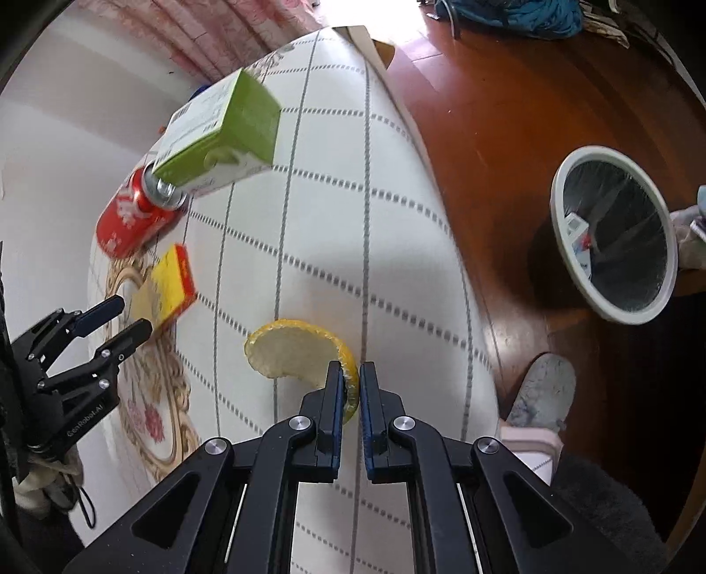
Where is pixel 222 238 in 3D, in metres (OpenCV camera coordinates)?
(-0.093, -0.044, 0.178)

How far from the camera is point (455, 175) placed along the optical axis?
20.73 inches

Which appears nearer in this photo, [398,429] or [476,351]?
[398,429]

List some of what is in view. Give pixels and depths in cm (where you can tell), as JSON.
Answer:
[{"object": "white bin", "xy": [618, 233]}, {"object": "yellow citrus peel", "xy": [295, 353], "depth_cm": 13.7}, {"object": "table", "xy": [375, 220], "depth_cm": 13.9}, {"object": "dark wooden floor", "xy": [507, 88]}]

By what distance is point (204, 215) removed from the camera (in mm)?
189

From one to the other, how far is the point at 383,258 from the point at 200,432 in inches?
7.49

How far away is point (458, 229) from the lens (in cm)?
51.6

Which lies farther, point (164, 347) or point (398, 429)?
point (164, 347)

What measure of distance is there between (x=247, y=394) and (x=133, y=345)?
9.4 cm

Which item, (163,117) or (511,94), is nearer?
(511,94)

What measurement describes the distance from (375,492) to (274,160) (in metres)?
0.221

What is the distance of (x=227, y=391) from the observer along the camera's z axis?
0.540ft

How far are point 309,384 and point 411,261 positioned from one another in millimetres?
84

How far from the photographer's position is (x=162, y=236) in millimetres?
211

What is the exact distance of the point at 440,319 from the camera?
12.3cm

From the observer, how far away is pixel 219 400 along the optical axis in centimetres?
16.7

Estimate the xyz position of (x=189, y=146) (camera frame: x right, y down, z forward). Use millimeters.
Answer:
(-103, -97, 129)

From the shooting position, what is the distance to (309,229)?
15.2 centimetres
